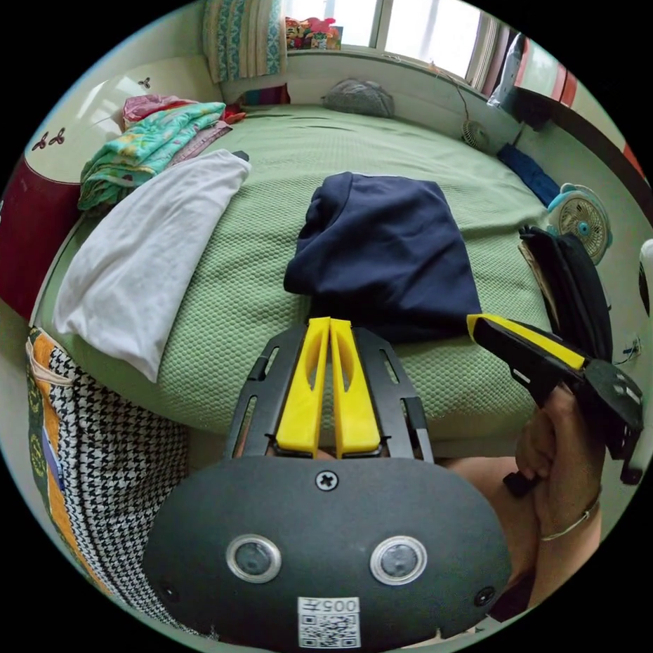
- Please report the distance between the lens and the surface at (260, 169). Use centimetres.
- 34.7 centimeters
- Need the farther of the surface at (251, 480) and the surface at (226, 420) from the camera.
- the surface at (226, 420)
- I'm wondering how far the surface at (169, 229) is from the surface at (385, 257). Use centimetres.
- 31.7 centimeters
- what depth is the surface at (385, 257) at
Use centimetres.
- 22.3 centimeters
